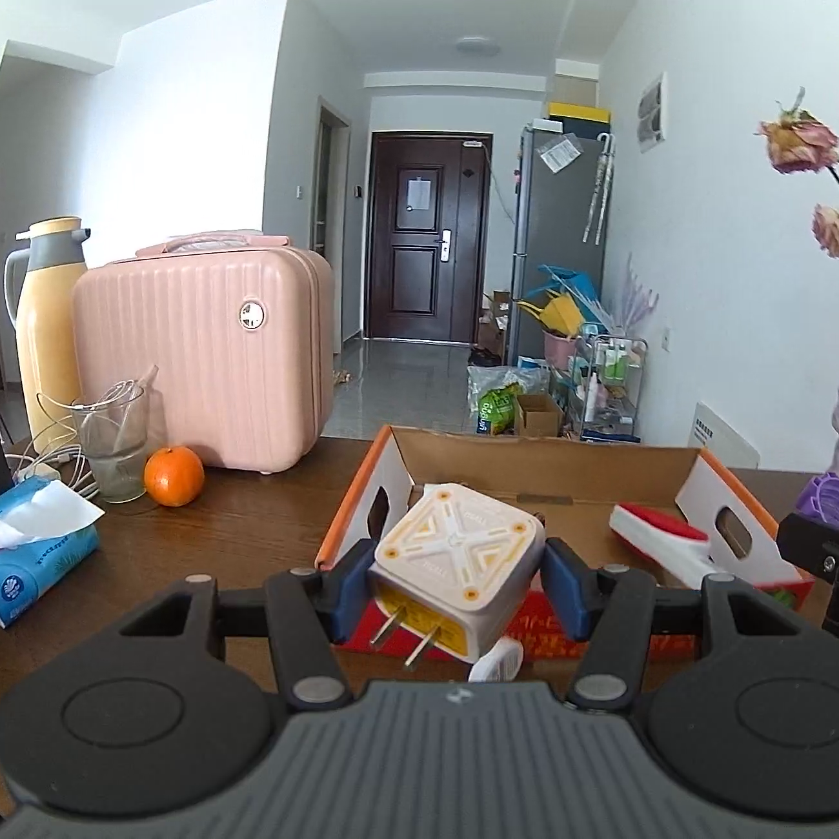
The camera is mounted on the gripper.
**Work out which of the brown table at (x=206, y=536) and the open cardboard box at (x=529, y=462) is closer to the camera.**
The brown table

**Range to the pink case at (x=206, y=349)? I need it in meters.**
About 0.430 meters

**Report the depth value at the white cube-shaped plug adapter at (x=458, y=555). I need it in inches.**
About 5.2 inches

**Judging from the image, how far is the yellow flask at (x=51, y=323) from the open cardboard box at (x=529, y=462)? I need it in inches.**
About 23.9 inches

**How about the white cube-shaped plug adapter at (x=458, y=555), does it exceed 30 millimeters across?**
Yes

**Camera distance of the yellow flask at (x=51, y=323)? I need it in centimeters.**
About 43.4 centimeters

